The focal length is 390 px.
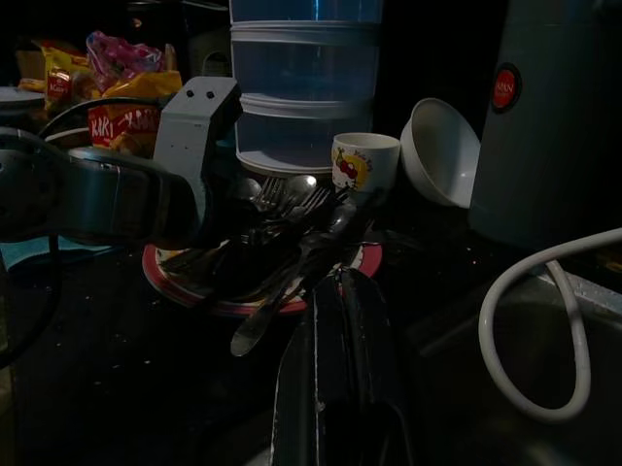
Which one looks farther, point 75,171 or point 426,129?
point 426,129

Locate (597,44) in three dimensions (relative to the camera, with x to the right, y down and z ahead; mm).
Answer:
(230, -146, 312)

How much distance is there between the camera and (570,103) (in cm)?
33.6

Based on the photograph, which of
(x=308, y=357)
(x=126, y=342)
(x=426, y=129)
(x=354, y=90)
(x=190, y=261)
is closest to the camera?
(x=308, y=357)

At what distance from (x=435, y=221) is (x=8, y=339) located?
0.413 meters

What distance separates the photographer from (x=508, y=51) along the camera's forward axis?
361mm

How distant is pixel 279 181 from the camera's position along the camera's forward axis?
445 millimetres

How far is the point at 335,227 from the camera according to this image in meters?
0.373

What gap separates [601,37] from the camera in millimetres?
309

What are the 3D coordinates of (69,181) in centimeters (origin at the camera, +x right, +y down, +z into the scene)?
(-12.3, -2.3, 19.7)

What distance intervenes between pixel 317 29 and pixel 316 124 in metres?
0.123

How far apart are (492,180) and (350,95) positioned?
252 millimetres

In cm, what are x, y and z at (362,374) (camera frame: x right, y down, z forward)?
(0.9, 2.7, 6.9)

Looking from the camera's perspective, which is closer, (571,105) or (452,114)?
(571,105)

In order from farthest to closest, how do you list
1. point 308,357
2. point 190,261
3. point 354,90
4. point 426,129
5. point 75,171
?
1. point 354,90
2. point 426,129
3. point 190,261
4. point 75,171
5. point 308,357

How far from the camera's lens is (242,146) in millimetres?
642

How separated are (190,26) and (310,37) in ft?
1.081

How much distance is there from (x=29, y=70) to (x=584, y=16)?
0.901m

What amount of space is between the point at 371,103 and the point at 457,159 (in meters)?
0.152

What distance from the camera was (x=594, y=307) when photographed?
36.5cm

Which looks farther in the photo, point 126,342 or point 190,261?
point 190,261

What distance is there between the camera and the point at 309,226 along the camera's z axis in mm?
372

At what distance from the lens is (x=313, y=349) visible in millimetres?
75
